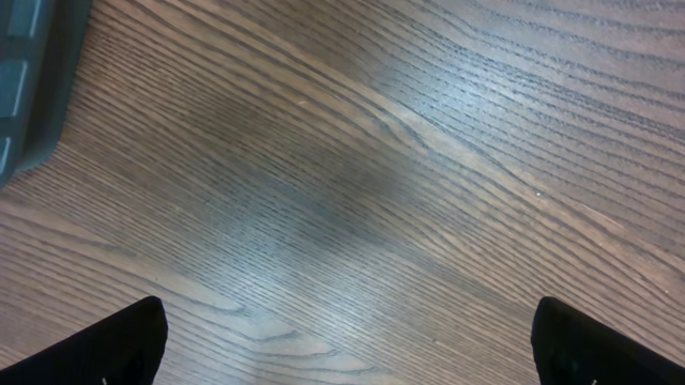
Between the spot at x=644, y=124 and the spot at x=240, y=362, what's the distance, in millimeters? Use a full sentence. In the real scene, the spot at x=644, y=124 and the spot at x=240, y=362 are separated by 296mm, point to point.
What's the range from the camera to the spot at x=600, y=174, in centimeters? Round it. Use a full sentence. The spot at x=600, y=174 has a depth from the camera of 20cm.
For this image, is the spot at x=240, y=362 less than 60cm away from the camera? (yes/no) yes
